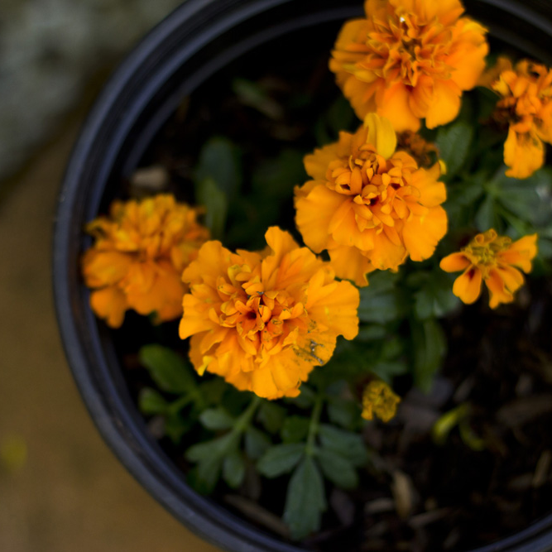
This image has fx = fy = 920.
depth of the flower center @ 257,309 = 9.8 inches
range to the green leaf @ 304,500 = 12.0 inches
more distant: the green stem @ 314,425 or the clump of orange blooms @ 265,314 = The green stem
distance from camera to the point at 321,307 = 10.0 inches
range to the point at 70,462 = 14.9 inches
